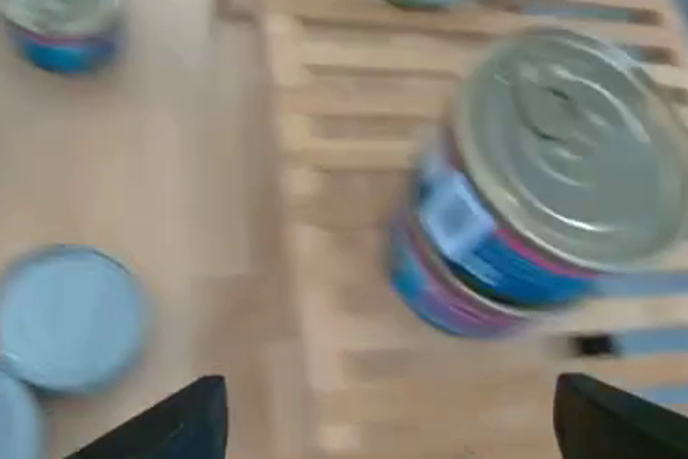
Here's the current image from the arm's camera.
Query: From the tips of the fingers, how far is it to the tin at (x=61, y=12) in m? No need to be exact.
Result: 0.41 meters
